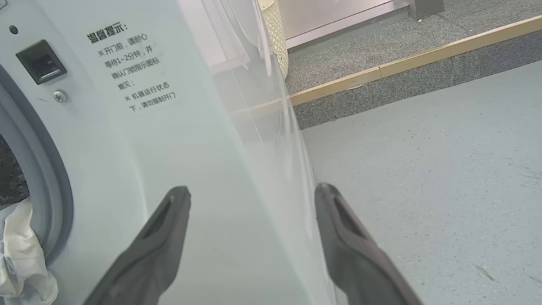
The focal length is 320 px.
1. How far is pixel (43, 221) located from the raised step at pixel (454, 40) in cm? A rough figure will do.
92 centimeters.
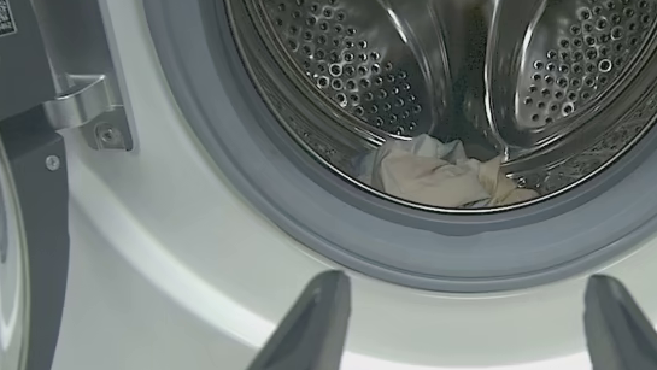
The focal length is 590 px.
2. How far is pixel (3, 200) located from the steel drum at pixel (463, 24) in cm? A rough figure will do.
54 centimeters.
